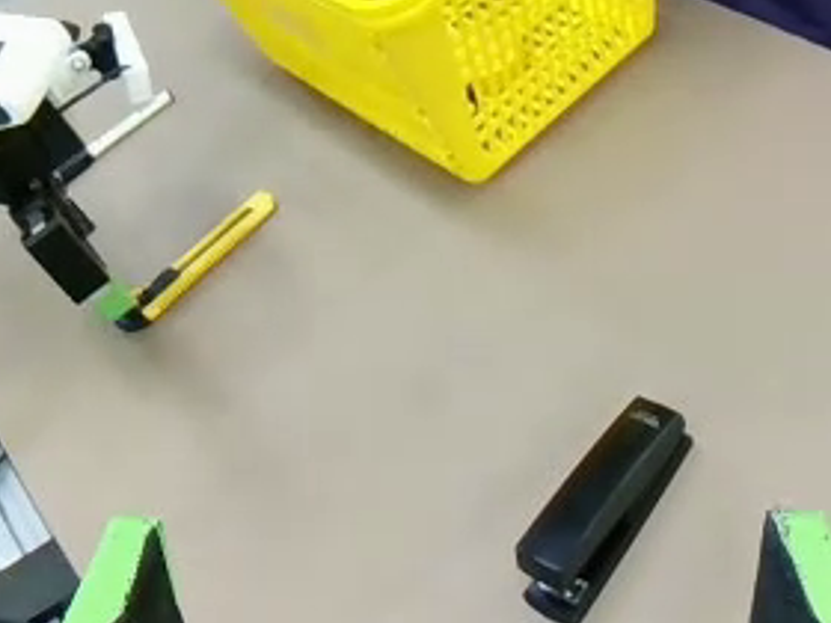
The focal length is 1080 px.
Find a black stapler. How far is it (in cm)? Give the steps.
Position in the image: (592, 517)
Edges: (535, 606), (660, 407)
Size in pixels = √((660 - 535)² + (606 - 407)²) = 235 px
Physical size ≈ 11.8 cm
Depth = focal length × physical size / size in pixels = 1080 × 11.8 / 235 = 54.2 cm
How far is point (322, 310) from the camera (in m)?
0.698
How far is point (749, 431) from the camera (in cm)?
54.9
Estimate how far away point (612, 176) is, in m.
0.699
